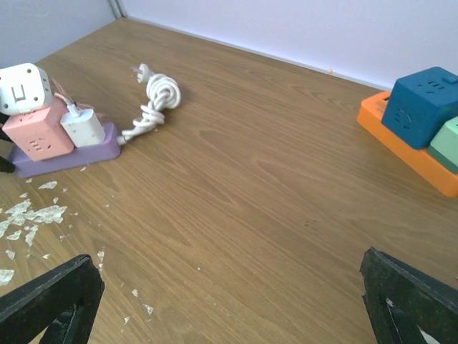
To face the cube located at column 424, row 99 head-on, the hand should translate nineteen centimetres to the right and one centimetre up.
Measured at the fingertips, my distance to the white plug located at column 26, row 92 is thirty-nine centimetres.
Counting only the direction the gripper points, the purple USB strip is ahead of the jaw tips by thirty-one centimetres.
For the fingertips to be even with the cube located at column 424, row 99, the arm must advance twenty-one centimetres.
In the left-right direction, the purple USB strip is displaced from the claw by eighteen centimetres to the left.
